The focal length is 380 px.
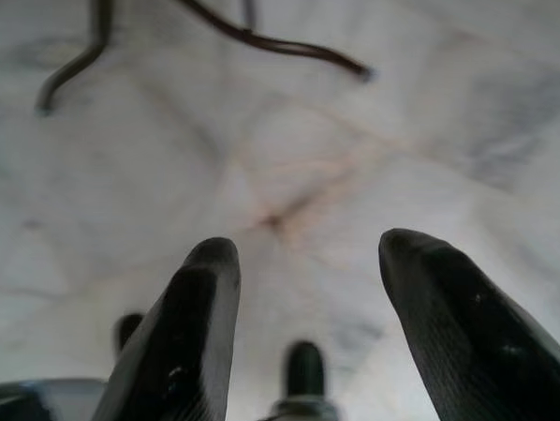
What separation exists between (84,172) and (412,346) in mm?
857

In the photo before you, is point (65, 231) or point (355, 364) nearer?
point (355, 364)

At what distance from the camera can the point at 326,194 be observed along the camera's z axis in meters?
0.69

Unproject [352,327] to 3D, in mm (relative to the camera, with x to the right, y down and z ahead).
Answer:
(120, 194, 630)

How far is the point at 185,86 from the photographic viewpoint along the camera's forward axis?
2.671 feet

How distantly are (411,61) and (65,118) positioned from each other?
758 millimetres

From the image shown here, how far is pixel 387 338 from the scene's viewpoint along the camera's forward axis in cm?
61.9

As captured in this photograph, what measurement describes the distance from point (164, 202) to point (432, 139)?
551 mm

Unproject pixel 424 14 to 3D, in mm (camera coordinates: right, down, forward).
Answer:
(307, -416, 802)

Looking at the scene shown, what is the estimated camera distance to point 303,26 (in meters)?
0.80

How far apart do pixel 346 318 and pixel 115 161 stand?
0.57 metres

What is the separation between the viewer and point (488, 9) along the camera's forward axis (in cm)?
80.2

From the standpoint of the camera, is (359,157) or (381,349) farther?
(359,157)

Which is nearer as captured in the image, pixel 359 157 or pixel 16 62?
pixel 359 157

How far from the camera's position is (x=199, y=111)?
80.1 cm

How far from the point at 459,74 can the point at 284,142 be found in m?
0.39

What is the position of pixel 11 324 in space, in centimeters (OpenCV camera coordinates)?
(-54.1, 23.0, 75.4)

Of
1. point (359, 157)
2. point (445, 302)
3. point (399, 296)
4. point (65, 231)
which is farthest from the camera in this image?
point (65, 231)

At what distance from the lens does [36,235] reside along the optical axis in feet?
2.60

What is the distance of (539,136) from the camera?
0.76 m

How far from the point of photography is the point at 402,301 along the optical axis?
90mm

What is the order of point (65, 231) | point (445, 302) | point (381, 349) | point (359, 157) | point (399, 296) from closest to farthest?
point (445, 302), point (399, 296), point (381, 349), point (359, 157), point (65, 231)

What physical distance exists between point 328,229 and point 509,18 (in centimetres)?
60.6
